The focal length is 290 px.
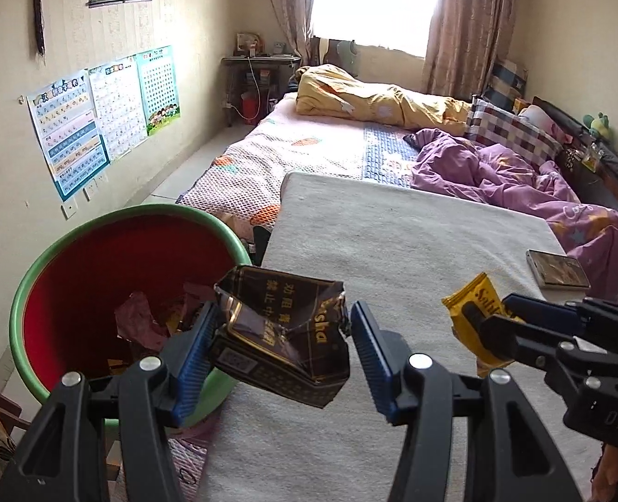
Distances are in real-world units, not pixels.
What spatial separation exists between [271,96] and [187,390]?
294.4 centimetres

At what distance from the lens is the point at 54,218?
953mm

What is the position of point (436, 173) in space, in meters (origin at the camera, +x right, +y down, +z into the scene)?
(0.539, -0.317, 1.079)

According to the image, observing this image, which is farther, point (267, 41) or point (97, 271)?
point (267, 41)

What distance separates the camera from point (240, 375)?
9.9 centimetres

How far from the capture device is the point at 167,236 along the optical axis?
288 mm

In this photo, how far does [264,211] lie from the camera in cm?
88.4

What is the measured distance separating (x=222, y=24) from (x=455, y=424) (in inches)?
113.50

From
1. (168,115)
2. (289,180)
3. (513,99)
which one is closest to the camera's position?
(289,180)

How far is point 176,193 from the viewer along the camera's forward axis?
173.4 centimetres

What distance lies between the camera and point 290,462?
0.172 m

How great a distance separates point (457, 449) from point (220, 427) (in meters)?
0.200

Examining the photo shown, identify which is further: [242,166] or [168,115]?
[168,115]

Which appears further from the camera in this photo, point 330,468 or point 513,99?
point 513,99

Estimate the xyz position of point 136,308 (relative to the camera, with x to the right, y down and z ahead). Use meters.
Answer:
(-0.210, 0.074, 0.298)

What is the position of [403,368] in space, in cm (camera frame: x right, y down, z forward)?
(2.8, 3.5, 7.6)

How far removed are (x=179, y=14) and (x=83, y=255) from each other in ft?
6.780

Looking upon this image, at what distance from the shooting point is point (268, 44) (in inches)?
89.96

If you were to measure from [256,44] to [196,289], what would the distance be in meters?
2.893

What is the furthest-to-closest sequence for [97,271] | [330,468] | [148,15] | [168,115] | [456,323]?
[168,115] → [148,15] → [97,271] → [330,468] → [456,323]

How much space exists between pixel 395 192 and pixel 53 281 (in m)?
0.484

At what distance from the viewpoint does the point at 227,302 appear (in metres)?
0.102

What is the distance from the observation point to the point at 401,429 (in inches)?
7.67
